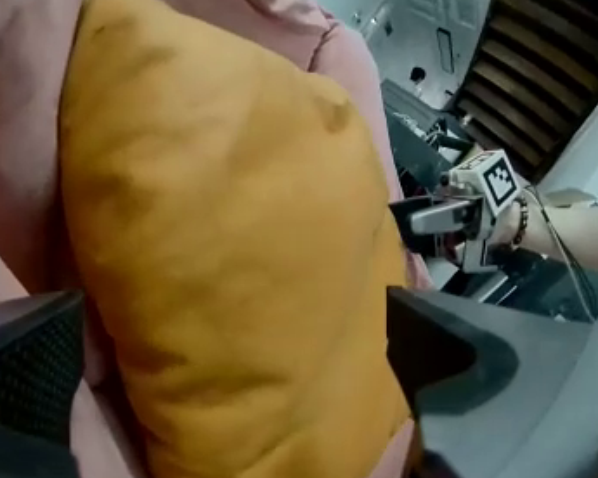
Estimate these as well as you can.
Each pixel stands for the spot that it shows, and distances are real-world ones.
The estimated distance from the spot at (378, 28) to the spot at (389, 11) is 0.28 metres.
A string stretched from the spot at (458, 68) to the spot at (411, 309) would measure 4.91 metres.
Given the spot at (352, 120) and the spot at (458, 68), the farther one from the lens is the spot at (458, 68).
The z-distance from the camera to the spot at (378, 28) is 2.73 metres.
